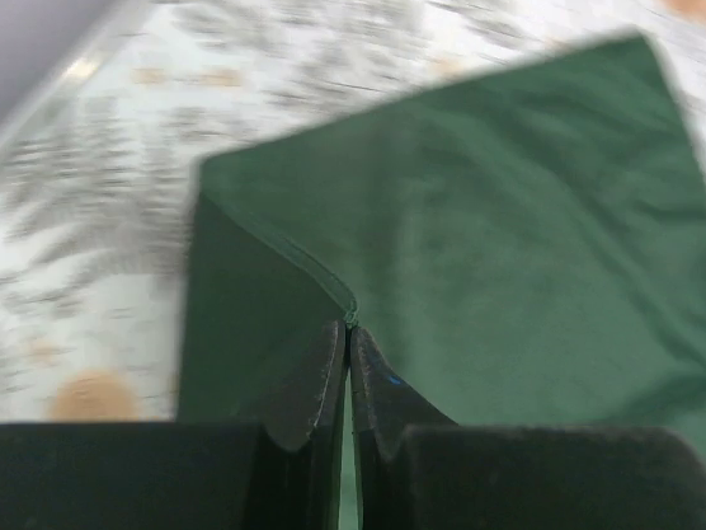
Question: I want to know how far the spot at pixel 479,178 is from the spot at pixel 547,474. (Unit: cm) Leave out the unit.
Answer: 28.2

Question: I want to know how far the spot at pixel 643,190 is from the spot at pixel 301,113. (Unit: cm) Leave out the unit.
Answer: 22.0

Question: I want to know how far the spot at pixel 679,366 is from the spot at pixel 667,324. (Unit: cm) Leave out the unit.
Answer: 2.9

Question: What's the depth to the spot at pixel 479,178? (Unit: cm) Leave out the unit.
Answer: 29.8

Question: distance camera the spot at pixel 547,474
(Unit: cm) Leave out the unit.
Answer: 3.1

